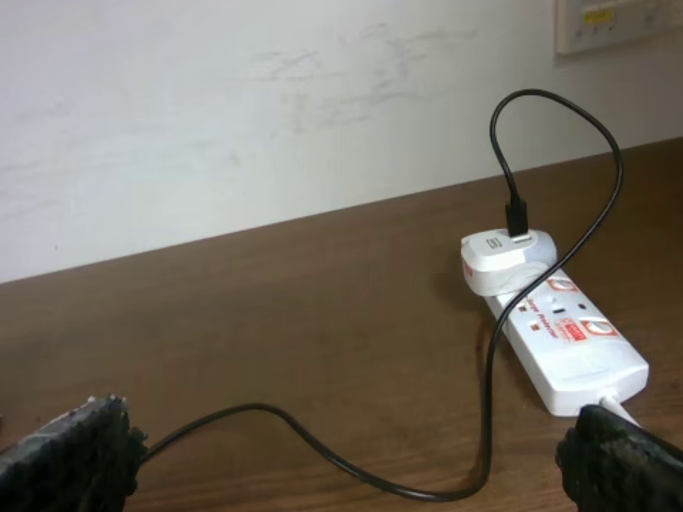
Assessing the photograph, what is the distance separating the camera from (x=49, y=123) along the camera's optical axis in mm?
547

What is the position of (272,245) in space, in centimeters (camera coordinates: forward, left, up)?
(57.6, 8.5, 1.3)

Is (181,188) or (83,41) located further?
(181,188)

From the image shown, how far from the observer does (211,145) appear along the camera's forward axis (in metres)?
0.57

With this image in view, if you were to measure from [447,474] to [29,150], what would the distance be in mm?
584

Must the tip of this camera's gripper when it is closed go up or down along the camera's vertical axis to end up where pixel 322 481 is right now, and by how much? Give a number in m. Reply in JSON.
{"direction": "down", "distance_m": 0.101}

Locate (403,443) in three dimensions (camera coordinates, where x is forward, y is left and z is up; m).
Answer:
(0.291, -0.039, -0.118)

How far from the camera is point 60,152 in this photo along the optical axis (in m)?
0.56

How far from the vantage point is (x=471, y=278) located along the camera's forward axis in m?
0.36

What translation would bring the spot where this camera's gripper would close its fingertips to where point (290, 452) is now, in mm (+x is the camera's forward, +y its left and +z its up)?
(207, 35, -94)

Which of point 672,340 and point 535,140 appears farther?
point 535,140

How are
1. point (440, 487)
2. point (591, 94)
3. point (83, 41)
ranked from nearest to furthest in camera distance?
point (440, 487) < point (83, 41) < point (591, 94)

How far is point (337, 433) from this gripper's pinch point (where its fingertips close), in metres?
0.23

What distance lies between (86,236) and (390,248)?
15.98 inches

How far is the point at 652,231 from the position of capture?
43.8cm

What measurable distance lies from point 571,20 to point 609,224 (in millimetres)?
250

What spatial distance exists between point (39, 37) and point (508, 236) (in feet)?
1.75

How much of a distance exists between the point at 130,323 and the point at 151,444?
0.599ft

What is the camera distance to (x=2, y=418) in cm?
39.1

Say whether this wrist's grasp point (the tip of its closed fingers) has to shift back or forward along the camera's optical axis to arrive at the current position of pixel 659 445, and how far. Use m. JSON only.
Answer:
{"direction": "back", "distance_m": 0.026}

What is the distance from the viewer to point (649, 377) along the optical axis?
0.29 metres

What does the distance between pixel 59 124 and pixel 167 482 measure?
448 millimetres

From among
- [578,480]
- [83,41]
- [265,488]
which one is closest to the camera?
[578,480]

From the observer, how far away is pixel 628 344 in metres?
0.29

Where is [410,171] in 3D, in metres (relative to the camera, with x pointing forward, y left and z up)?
(0.610, -0.092, 0.112)

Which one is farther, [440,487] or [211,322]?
[211,322]

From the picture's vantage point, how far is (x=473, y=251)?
363mm
